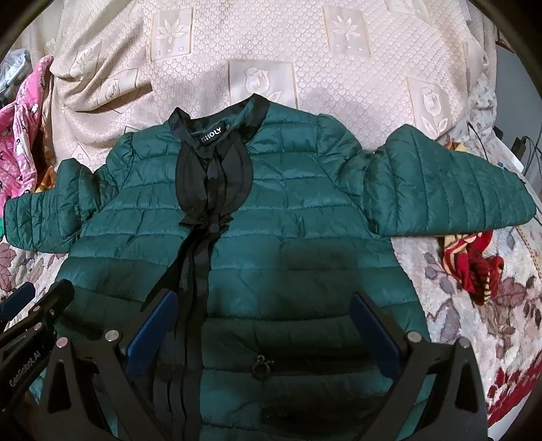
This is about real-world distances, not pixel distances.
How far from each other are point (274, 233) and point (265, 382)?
0.150 meters

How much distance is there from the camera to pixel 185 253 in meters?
0.203

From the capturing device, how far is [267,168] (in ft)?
0.955

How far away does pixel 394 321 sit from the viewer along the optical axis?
0.239 feet

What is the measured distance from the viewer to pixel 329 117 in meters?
0.288

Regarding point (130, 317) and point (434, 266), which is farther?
point (434, 266)

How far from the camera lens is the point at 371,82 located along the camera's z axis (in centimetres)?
25.8

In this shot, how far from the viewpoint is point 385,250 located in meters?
0.196

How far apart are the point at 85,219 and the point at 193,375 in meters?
0.306

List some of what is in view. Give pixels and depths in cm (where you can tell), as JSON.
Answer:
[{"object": "red patterned cloth", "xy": [474, 264]}, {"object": "dark green quilted jacket", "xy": [288, 217], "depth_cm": 24.5}]

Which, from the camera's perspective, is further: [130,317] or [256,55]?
[256,55]

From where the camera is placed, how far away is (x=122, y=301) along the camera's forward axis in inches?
6.48

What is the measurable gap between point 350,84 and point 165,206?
36.4 cm

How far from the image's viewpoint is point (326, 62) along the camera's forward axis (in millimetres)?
266

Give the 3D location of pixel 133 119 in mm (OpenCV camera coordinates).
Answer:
(-250, -218, 304)

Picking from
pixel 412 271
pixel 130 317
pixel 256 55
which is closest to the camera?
pixel 130 317

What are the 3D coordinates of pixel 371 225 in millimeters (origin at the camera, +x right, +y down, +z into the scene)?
(130, -8, 226)

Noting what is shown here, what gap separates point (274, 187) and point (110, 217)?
253 mm
